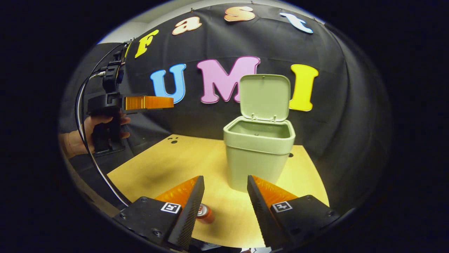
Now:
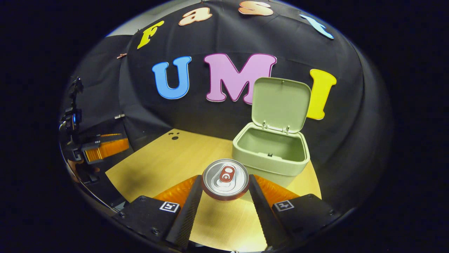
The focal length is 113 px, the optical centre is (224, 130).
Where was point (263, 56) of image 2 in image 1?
[248, 58]
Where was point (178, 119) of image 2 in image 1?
[176, 124]
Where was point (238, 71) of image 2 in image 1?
[227, 73]
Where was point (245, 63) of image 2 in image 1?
[233, 66]
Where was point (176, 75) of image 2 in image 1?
[173, 81]
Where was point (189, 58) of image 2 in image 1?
[184, 65]
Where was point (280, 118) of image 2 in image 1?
[266, 109]
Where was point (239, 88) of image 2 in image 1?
[230, 89]
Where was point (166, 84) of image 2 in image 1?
[164, 91]
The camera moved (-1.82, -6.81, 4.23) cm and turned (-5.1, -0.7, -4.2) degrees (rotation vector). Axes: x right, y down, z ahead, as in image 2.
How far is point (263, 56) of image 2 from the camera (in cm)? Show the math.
Same point in image 1: (248, 58)
Lens distortion: too large to triangulate
Depth ≈ 37.3 cm
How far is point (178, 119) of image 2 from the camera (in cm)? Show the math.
Same point in image 1: (176, 124)
Lens distortion: small
Corrected for the turn = (176, 124) rotated by (5.1, 0.7, 4.2) degrees = (178, 110)
Shift in y = 110 - 119 = -9 px, too small to triangulate
Depth ≈ 81.3 cm
